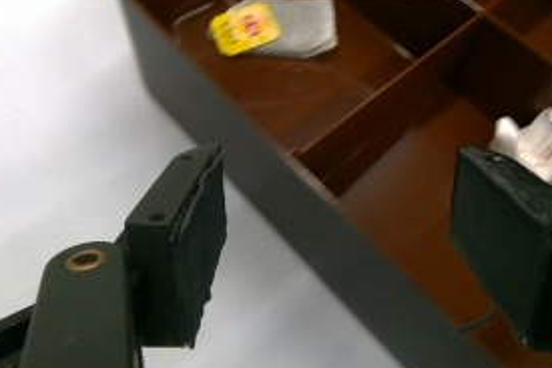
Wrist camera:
Do you think the yellow tag @ (245, 27) or the small white packet @ (536, 145) is closer to the camera? -> small white packet
What's the as-the-crow-flies distance from the small white packet @ (536, 145) to the yellow tag @ (245, 27) in m? Roughly is fine. -> 0.15
The yellow tag @ (245, 27): how wide in m? Roughly is fine. -> 0.03
